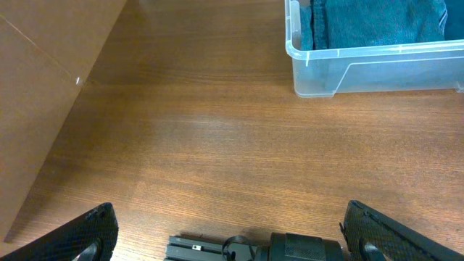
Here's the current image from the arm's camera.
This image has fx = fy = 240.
In the plane at right angles to the fingers, the tool must move to align with the container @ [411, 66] by 27 cm right and 1 cm up.
Counting only the direction the gripper points, the container is ahead of the jaw tips by 29 cm.
